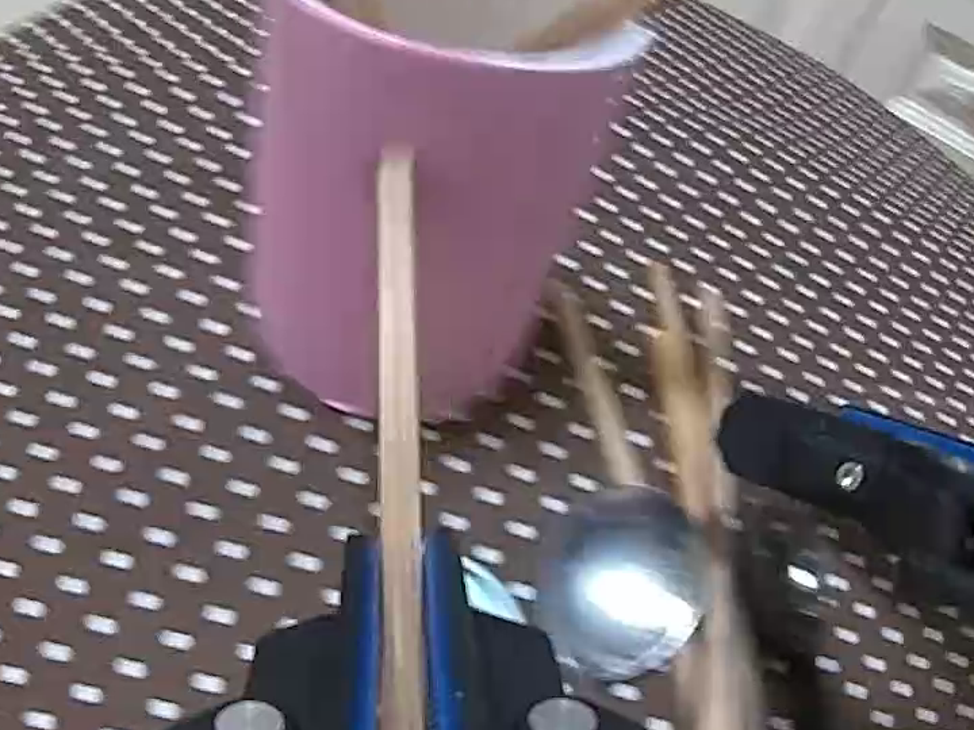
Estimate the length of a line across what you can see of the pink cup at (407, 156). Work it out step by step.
Real size: about 7.5 cm
Opposite edges: (255, 141), (593, 175)
Size in pixels = sqrt((593 - 255)^2 + (175 - 141)^2) = 340 px
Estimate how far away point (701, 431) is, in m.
0.228
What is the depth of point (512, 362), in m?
0.225
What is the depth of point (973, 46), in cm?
58.9
